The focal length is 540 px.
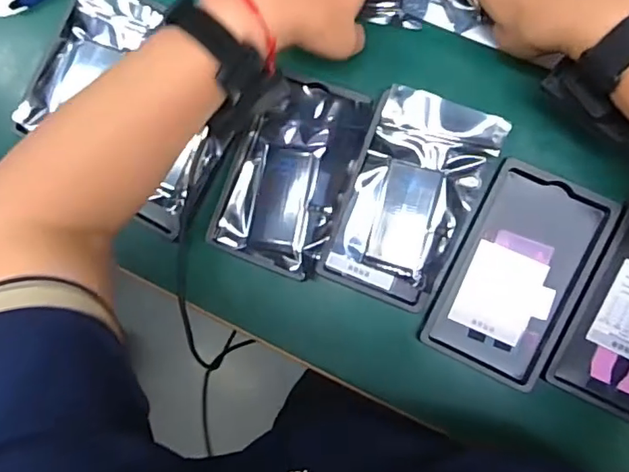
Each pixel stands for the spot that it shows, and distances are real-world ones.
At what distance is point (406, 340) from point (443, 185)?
0.412 feet

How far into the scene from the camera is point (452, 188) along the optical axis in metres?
0.421

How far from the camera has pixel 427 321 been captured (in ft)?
1.394

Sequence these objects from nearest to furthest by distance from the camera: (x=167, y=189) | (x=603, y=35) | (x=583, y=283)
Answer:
(x=603, y=35)
(x=583, y=283)
(x=167, y=189)

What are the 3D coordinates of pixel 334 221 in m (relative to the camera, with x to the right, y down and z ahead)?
(0.016, -0.012, 0.437)

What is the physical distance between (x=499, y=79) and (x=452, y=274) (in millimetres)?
160

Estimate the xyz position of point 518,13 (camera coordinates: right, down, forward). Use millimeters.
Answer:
(133, -146, 351)

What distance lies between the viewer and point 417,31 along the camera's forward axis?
43.9cm

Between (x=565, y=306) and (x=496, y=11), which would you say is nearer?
(x=496, y=11)

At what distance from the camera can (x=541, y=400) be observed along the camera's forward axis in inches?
16.23

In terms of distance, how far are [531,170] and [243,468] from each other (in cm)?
29.6

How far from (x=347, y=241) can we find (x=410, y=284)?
60 millimetres

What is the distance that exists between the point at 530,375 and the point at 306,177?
233mm

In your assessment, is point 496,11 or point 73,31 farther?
point 73,31

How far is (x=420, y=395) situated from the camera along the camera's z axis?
0.424m

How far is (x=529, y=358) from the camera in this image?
0.411 meters

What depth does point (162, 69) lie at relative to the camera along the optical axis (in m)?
0.327

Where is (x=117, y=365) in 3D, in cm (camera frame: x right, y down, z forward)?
(-10.1, 6.6, 27.6)

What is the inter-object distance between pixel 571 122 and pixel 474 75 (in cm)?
8.3

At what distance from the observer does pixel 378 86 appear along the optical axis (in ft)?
1.444

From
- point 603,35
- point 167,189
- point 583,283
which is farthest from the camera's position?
point 167,189

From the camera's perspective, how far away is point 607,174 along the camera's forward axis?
0.411 metres

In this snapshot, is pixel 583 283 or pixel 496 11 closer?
pixel 496 11
